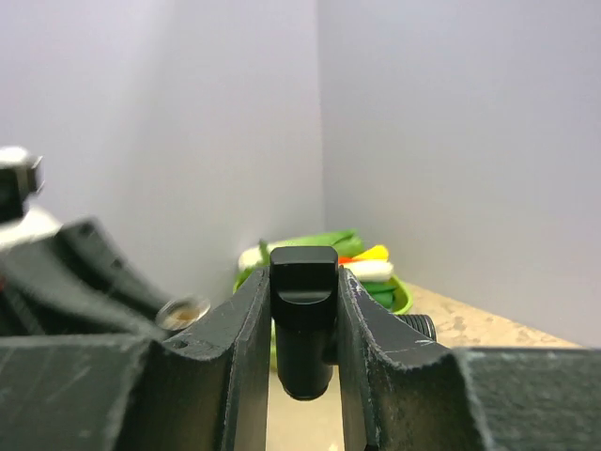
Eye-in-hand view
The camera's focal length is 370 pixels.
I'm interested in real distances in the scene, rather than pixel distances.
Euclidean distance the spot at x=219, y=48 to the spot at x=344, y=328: 71.4 cm.
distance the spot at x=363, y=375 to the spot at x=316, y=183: 94.5 cm.
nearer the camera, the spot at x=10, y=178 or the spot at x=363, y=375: The spot at x=363, y=375.
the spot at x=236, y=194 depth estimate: 80.9 cm.
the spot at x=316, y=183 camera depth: 100.1 cm.
